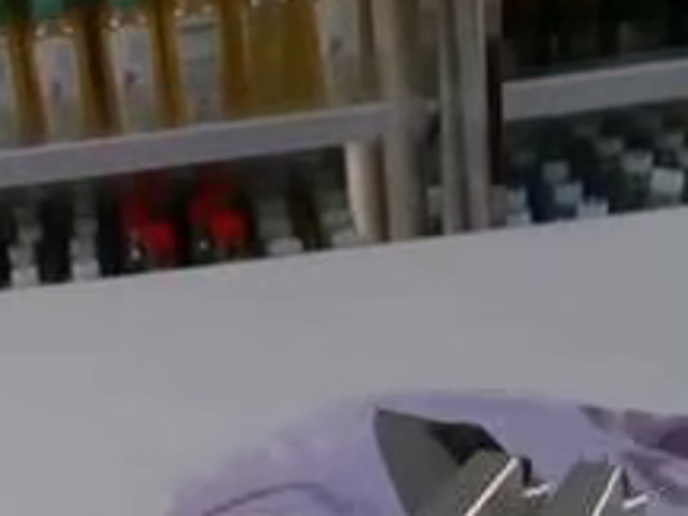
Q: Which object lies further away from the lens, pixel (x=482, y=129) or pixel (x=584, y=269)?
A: Pixel (x=482, y=129)
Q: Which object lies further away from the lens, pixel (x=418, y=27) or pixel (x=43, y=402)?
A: Pixel (x=418, y=27)
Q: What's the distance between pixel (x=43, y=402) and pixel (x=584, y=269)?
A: 28.1 centimetres
